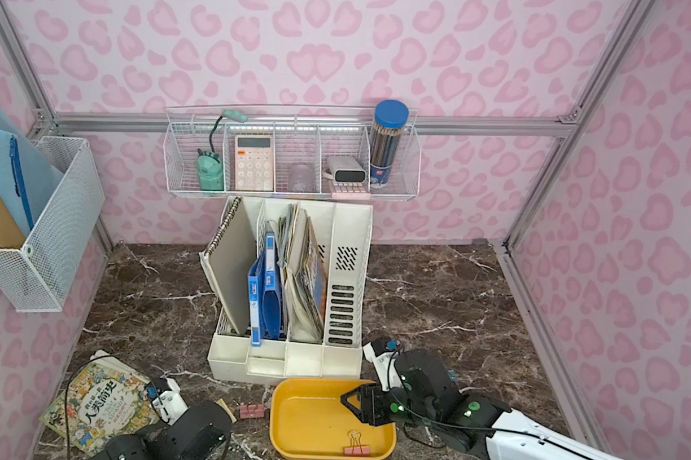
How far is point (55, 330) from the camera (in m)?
1.021
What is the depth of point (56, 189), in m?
0.793
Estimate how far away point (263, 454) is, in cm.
85.7
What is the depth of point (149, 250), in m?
1.235
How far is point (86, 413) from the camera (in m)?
0.909
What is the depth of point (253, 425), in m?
0.894
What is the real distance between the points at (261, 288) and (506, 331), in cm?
62.8
